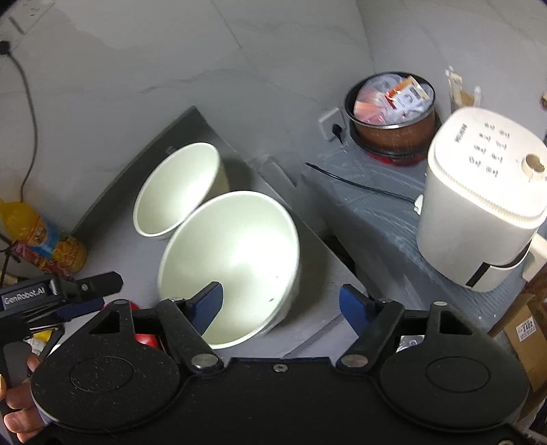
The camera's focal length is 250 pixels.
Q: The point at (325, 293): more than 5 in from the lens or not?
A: yes
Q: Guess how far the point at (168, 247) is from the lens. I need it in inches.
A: Approximately 10.1 in.
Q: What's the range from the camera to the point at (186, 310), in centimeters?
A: 9.6 cm.
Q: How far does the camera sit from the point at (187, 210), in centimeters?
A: Depth: 38.5 cm.
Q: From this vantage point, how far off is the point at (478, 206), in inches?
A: Roughly 8.8 in from the viewpoint.
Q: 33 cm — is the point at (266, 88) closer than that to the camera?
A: no
